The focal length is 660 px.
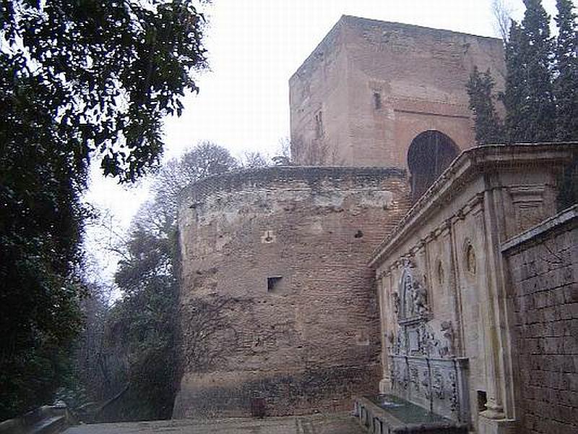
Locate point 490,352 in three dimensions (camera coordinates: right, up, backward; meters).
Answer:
(2.35, -1.58, -7.68)

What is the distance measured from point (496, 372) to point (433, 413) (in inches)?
119

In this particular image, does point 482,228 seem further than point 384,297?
No

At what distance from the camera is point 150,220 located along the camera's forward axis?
3094cm

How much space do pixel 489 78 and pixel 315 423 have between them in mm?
11587

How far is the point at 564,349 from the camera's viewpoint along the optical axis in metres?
6.07

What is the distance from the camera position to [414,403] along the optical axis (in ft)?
39.0

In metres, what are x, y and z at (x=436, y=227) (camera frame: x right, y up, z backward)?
(2.30, -0.16, -10.27)

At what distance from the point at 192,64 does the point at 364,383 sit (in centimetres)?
1302

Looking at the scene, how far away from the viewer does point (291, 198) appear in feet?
57.1

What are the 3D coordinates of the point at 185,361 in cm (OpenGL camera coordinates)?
(-294, -408, -1864)

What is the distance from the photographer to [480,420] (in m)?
7.88

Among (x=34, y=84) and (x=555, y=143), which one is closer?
(x=34, y=84)

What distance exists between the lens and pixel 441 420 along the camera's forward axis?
9258mm

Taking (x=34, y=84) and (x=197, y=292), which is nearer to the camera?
(x=34, y=84)

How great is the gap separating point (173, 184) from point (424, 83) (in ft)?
46.8

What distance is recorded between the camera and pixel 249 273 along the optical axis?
1725cm

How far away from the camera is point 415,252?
39.1ft

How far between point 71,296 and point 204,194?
9492mm

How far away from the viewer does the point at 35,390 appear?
44.6 feet

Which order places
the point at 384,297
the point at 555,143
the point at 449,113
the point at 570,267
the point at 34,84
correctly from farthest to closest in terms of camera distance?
the point at 449,113, the point at 384,297, the point at 555,143, the point at 570,267, the point at 34,84

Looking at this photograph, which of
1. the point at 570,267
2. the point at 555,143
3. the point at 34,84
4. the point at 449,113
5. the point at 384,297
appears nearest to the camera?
the point at 34,84

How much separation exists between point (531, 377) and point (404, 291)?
5739 millimetres
